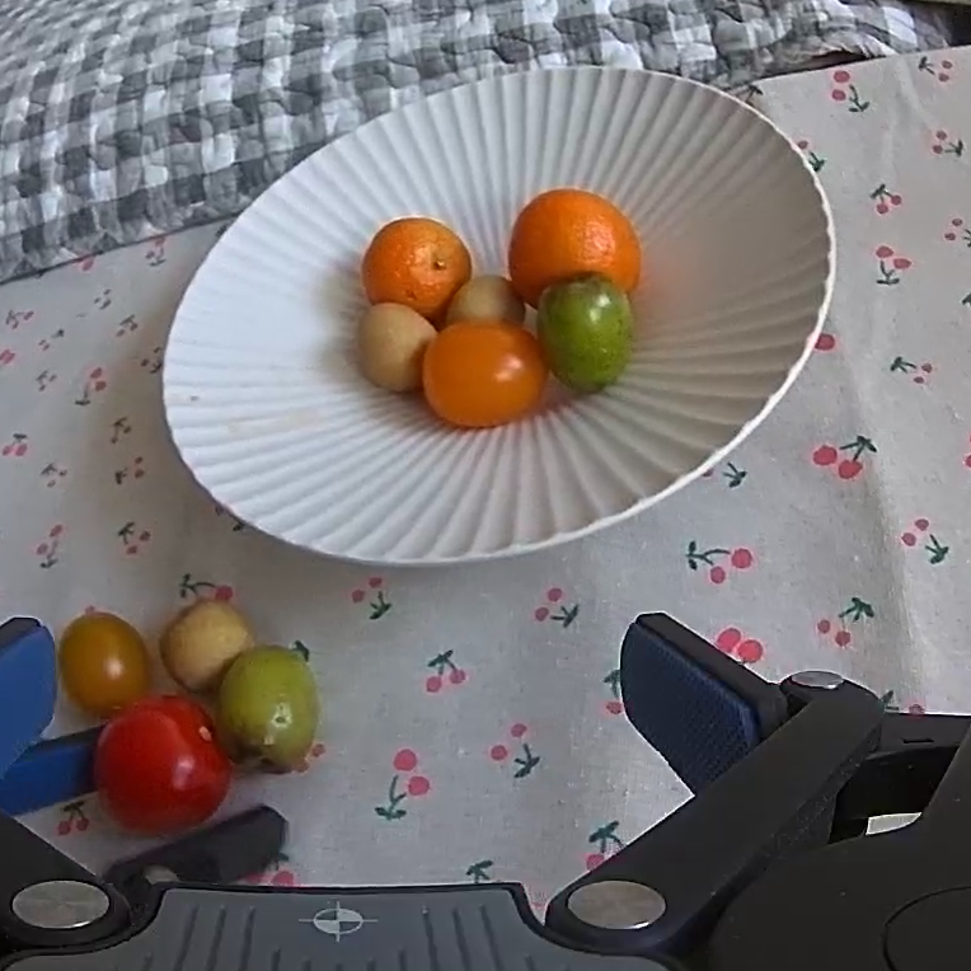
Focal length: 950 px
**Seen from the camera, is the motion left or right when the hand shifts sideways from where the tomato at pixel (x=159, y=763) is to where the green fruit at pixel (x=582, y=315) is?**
right

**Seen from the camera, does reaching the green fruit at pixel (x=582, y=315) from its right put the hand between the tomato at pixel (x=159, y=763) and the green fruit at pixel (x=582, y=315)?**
no

